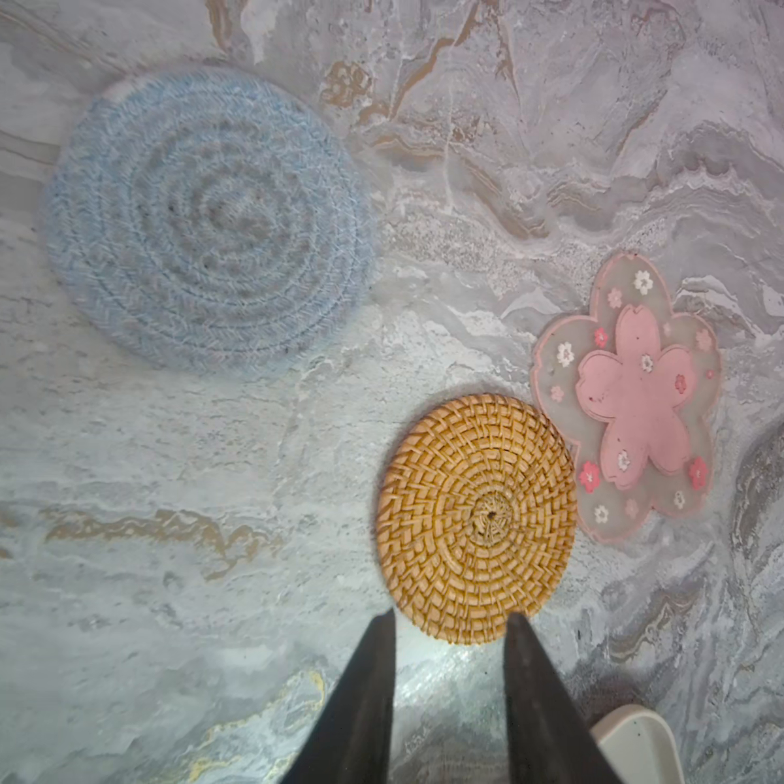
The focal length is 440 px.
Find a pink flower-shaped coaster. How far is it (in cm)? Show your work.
Position in the image: (627, 366)
Edges: (594, 284), (679, 516)
Span in the image = √((679 − 594)² + (516 − 284)²) = 247 px
Actual span ≈ 14.5 cm
Distance from the camera = focal length × actual span / span in the image = 440 × 14.5 / 247 = 25.8 cm
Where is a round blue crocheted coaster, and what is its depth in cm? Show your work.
Position in the image: (209, 213)
Edges: (137, 353), (286, 94)
Span in the image = √((286 − 137)² + (353 − 94)²) = 299 px
Actual span ≈ 10.7 cm
Distance from the camera = focal length × actual span / span in the image = 440 × 10.7 / 299 = 15.7 cm
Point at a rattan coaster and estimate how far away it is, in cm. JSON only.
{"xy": [479, 502], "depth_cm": 20.5}
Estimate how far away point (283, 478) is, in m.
0.171
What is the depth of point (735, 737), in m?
0.291
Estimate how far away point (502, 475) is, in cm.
21.1
